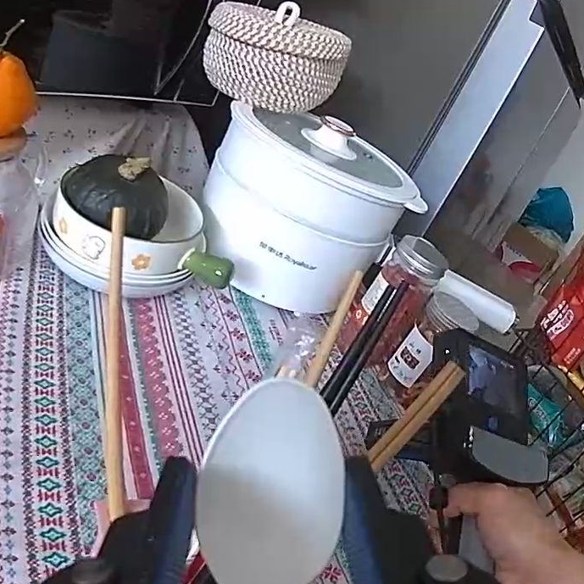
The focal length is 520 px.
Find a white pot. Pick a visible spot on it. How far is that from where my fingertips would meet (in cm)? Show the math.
Where the fingertips would meet: at (263, 477), depth ~ 13.1 cm
White pot: at (313, 169), depth ~ 47.5 cm
Ahead = object depth - fingertip depth = 47.5 - 13.1 = 34.4 cm
Right of the fingertips ~ 4.7 cm
Down from the fingertips ~ -19.8 cm
Straight-line distance = sqrt(ahead**2 + right**2 + down**2) = sqrt(34.4**2 + 4.7**2 + (-19.8)**2) = 40.0 cm
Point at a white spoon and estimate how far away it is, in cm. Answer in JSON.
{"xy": [270, 480], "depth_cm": 12.7}
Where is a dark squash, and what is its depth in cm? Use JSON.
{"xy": [110, 181], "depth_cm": 44.4}
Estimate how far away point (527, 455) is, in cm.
33.1
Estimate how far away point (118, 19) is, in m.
0.501
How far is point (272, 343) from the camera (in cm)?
54.7
